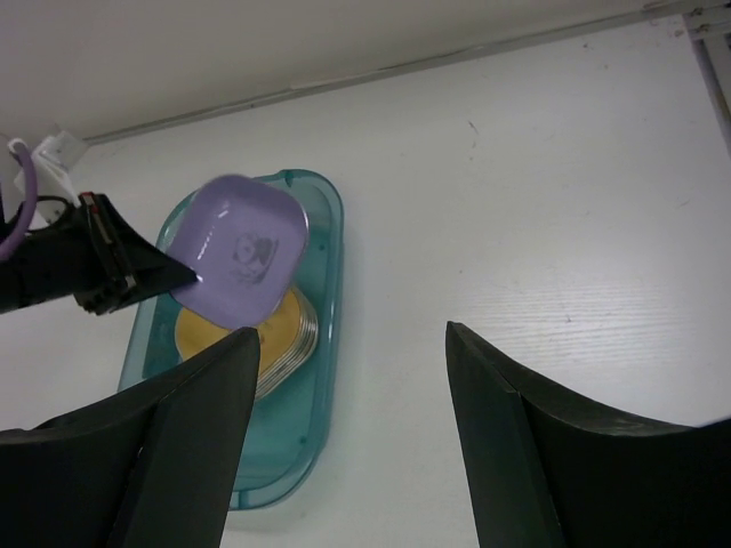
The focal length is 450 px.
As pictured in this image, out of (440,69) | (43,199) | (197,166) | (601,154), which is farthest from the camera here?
(197,166)

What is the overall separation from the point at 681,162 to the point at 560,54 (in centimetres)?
21.7

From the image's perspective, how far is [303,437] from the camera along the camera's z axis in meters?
0.49

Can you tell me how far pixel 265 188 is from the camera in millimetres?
452

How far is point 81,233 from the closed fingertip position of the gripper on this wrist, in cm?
33.1

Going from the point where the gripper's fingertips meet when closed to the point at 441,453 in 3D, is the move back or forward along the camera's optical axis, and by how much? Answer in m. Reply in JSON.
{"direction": "forward", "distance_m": 0.288}

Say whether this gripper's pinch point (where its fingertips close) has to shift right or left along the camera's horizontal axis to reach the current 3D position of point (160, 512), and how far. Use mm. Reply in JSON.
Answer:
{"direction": "left", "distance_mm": 31}

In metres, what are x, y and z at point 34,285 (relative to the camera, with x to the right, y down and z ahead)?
(-0.255, 0.007, 0.342)

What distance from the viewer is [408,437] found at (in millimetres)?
452

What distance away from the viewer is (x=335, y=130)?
0.65 m

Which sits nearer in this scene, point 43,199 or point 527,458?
point 527,458

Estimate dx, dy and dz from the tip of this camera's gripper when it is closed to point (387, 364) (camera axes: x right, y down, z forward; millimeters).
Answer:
(27, 75, 340)

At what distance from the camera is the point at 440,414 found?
45.2cm

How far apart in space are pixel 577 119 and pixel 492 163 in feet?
0.37

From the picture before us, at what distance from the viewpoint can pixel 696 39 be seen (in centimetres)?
53.3

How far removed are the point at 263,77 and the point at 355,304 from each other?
1.396 ft

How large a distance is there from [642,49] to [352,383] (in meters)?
0.53

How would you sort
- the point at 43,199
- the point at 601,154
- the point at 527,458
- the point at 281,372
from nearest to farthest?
the point at 527,458, the point at 43,199, the point at 281,372, the point at 601,154

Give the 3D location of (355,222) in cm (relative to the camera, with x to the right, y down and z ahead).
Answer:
(-1.5, -7.0, 57.7)

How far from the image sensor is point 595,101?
539mm

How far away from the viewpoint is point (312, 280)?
56.2 cm

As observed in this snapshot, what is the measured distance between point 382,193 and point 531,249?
201mm

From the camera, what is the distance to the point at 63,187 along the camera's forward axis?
0.37 meters

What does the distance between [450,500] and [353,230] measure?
32.4 centimetres

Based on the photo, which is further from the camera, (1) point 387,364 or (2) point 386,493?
(1) point 387,364

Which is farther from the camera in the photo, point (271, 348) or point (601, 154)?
point (601, 154)

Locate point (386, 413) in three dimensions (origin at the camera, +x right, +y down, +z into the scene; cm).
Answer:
(2.0, 14.2, 46.9)
